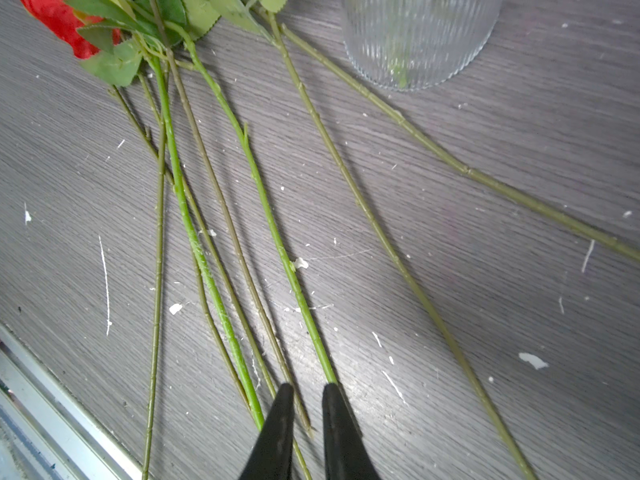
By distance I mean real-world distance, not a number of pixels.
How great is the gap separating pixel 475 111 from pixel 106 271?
29.2cm

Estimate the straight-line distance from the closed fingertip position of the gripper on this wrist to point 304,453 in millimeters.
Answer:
110

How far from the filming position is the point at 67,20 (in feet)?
0.612

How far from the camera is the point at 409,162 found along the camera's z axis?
0.164 metres

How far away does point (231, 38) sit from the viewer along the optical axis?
0.655 ft

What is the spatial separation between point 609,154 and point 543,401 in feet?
0.398

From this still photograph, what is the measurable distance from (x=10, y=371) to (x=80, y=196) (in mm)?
176

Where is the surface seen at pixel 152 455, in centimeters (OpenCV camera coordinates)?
(-13.0, 15.7, 20.2)

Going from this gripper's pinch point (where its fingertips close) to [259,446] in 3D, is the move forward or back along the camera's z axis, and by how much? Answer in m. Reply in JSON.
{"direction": "back", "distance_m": 0.029}

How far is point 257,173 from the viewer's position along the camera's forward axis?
0.186m

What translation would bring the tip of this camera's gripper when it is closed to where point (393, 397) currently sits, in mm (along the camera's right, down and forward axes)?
(48, 36, 66)

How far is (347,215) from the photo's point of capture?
17.2 cm

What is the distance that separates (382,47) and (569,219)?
12.7 centimetres

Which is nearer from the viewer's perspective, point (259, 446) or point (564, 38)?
point (259, 446)

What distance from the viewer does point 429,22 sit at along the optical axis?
124 millimetres

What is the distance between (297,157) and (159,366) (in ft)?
0.598

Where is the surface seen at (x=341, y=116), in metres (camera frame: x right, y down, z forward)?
(0.013, -0.075, 0.176)

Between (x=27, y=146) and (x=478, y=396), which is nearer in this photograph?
(x=478, y=396)

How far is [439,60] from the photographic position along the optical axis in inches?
5.69

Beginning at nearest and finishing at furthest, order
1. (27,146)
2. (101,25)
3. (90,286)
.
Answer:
(101,25), (90,286), (27,146)

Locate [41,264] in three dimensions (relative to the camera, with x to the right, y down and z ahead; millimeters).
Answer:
(-263, 22, 243)

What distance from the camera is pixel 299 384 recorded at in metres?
0.175

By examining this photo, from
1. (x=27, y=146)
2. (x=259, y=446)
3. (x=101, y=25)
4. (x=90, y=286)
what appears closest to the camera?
(x=259, y=446)

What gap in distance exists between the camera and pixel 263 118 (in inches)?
7.49

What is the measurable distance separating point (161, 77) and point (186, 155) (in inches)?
2.23

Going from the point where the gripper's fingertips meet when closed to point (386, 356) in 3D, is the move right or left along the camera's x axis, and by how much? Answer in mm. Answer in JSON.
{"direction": "right", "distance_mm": 44}
